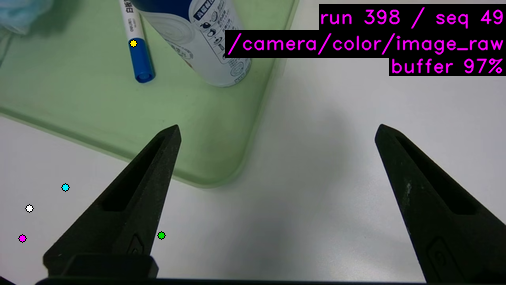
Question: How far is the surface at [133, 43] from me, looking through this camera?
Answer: 23.3 cm.

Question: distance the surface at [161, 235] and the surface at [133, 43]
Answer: 17.3 cm.

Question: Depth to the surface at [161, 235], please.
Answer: 21.6 cm.

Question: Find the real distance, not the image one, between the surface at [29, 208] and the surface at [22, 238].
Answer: 2.8 cm.

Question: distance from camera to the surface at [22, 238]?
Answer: 24.0 cm.

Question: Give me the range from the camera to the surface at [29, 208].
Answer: 24.4 cm.

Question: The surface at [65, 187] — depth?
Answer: 24.1 cm.

